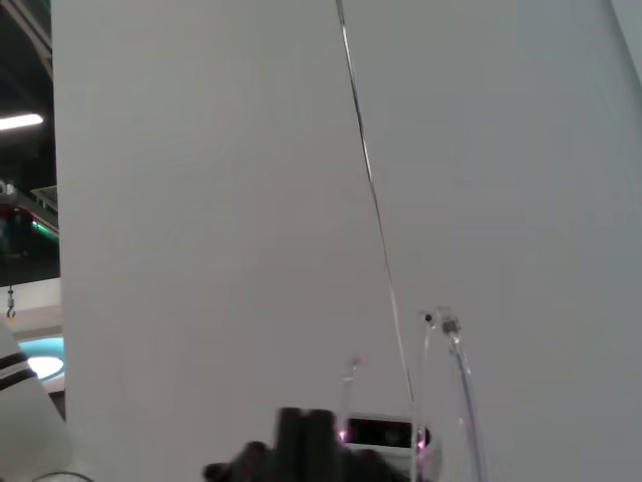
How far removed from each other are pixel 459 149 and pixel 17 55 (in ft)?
9.08

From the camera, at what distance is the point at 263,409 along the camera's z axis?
0.70 m

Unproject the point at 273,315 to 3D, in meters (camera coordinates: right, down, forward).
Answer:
(-0.066, 0.089, 0.735)

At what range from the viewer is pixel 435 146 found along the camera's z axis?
0.79m

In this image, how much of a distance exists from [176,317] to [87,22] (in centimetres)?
47.5

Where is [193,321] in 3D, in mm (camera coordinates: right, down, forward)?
(-164, 97, 742)

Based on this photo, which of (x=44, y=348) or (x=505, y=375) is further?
(x=44, y=348)

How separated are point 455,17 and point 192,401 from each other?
609mm

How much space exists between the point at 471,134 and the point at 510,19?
17.9 cm

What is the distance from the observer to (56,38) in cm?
90.6

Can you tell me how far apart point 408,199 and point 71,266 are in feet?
1.44

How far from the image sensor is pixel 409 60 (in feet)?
2.71

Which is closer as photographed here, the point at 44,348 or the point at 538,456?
the point at 538,456

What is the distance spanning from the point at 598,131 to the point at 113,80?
65.7 cm

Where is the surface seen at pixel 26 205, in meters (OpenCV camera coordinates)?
(-1.547, -0.191, 3.151)

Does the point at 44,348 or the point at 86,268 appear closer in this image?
the point at 86,268

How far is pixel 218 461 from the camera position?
2.236 ft

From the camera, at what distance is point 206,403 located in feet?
2.32

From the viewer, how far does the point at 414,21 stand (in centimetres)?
84.3

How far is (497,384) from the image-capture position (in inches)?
27.01

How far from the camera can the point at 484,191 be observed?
76.2cm
